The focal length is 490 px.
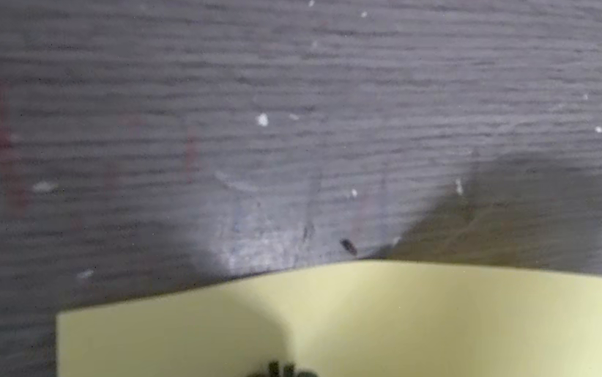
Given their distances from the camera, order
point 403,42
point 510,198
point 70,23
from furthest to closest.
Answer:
point 510,198 > point 403,42 > point 70,23

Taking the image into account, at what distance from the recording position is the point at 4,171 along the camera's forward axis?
0.067 m

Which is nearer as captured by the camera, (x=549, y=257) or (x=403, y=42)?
(x=403, y=42)

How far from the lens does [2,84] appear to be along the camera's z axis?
2.48 inches

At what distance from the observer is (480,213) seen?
4.39 inches

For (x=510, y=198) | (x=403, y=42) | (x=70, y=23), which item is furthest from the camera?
(x=510, y=198)

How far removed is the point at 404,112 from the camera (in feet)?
0.309

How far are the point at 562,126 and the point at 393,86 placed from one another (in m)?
0.048

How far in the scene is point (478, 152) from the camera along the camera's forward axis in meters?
0.106

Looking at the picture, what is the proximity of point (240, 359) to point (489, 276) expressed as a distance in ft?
0.194

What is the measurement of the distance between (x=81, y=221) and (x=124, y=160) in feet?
0.035

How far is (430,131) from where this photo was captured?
99 mm

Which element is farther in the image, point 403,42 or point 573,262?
point 573,262

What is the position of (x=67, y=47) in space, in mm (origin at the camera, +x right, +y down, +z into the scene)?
(-33, -19, 65)

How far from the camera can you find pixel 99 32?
6.6cm

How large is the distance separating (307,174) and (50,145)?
1.69 inches

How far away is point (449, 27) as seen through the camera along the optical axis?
93 millimetres

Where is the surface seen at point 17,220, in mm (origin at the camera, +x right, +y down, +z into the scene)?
(-41, 4, 69)

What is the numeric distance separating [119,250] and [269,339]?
34 millimetres

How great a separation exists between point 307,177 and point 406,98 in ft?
0.078

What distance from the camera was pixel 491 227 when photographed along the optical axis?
0.376ft

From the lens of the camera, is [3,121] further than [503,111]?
No

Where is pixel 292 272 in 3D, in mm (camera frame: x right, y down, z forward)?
(-2, 14, 94)
